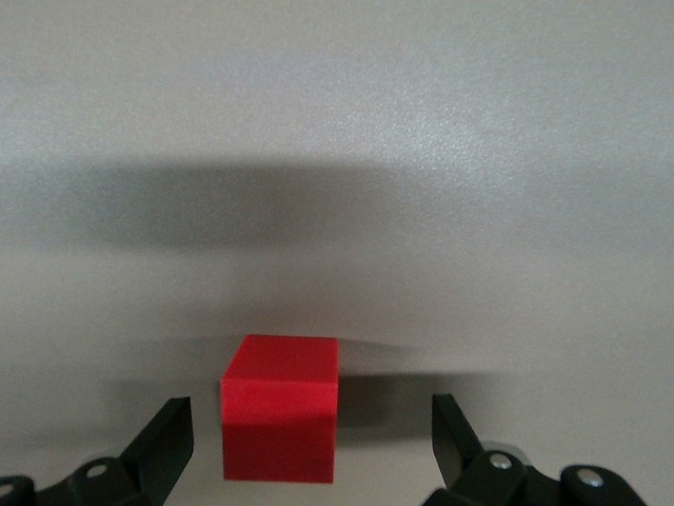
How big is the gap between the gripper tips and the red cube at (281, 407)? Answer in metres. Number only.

0.047

